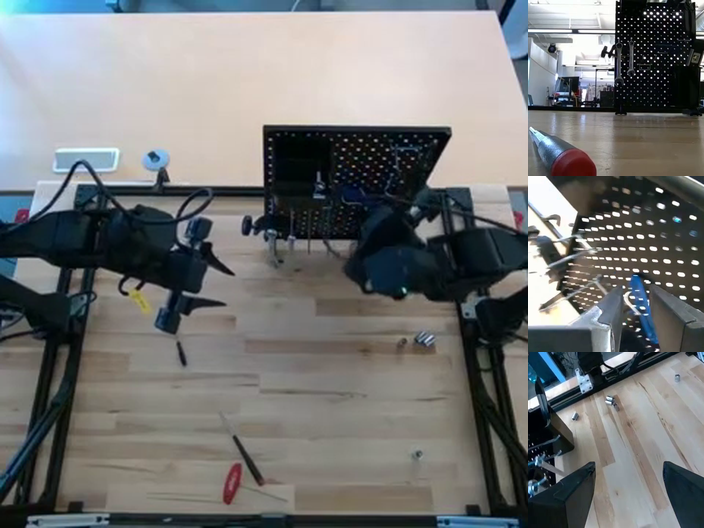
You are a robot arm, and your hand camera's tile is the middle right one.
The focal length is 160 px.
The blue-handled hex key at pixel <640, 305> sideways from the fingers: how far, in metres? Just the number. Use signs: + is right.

0.018

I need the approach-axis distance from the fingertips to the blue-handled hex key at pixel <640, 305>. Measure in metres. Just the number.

0.119

